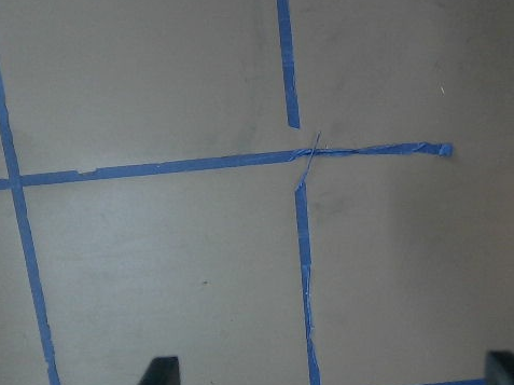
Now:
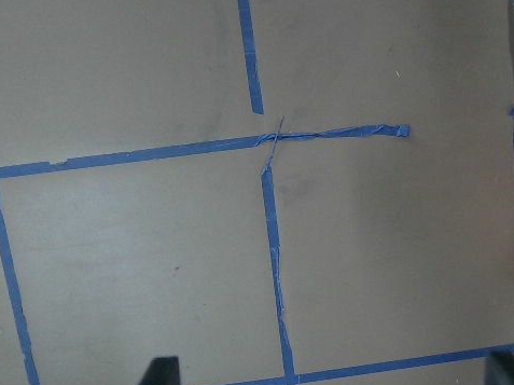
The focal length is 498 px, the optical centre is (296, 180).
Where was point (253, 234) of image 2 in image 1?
[284, 251]
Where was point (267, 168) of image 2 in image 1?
[301, 184]
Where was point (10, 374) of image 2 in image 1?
[33, 383]
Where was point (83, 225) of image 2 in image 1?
[110, 237]
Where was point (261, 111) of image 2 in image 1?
[297, 125]
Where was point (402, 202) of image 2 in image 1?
[440, 223]
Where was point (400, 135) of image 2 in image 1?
[442, 154]
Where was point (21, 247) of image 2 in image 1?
[47, 256]
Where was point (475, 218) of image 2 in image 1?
out of view
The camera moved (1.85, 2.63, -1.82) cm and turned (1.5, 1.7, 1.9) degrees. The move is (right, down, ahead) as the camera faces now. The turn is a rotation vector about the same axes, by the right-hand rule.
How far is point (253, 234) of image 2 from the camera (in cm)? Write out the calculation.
Same point in image 1: (284, 251)
Lens distortion: small
With the camera's turn undone = (284, 251) rotated by (-1.5, -1.7, -1.9) degrees = (272, 265)
Parallax in y = 265 - 234 = 31 px
Pixels from centre = 265 - 180 = 85 px
Depth = (focal length * move down - pixels from centre * move ahead) / parallax = (498 * 2.63 - 85 * (-1.82)) / 31 = (1309.74 - (-154.7)) / 31 = 1464.44 / 31 = 47.2 cm
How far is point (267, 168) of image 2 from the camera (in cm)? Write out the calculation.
Same point in image 1: (301, 184)
Lens distortion: small
With the camera's turn undone = (301, 184) rotated by (-1.5, -1.7, -1.9) degrees = (287, 197)
Parallax in y = 197 - 168 = 29 px
Pixels from centre = 197 - 180 = 17 px
Depth = (focal length * move down - pixels from centre * move ahead) / parallax = (498 * 2.63 - 17 * (-1.82)) / 29 = (1309.74 - (-30.94)) / 29 = 1340.68 / 29 = 46.2 cm
